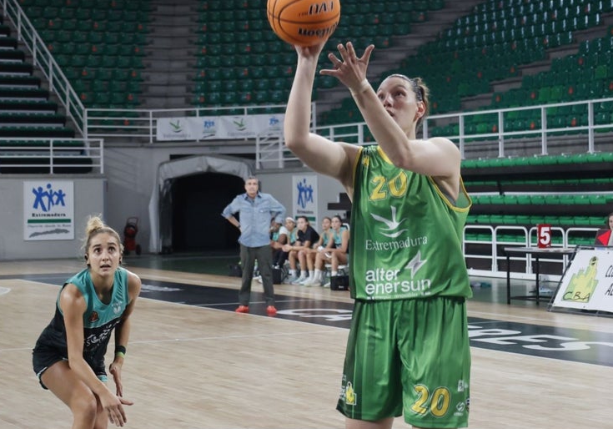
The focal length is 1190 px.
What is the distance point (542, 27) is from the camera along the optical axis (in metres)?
27.9

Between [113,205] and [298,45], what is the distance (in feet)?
85.7

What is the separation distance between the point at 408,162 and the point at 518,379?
614 cm

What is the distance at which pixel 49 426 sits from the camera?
314 inches

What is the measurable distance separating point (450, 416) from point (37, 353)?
8.48ft

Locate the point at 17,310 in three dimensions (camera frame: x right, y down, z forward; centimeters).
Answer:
(-389, 129, 1615)

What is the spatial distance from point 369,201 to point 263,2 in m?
31.1

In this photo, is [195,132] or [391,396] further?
[195,132]

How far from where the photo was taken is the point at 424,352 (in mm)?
3979

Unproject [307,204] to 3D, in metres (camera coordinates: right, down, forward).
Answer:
(0.02, -0.21, 25.50)

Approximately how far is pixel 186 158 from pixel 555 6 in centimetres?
967

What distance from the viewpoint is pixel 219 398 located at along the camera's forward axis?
9050 mm

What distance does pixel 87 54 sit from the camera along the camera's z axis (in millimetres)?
32477

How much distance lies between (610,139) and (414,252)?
57.8 ft

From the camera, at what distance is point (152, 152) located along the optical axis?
29919 mm

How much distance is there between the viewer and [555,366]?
10293 mm

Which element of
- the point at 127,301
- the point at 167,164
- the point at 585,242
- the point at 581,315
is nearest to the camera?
the point at 127,301

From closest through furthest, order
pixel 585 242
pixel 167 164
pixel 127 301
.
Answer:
pixel 127 301, pixel 585 242, pixel 167 164

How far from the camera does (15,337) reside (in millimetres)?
13284

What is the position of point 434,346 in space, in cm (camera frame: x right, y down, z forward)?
(43, 44, 397)

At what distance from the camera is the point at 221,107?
99.2 ft

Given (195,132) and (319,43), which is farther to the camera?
(195,132)
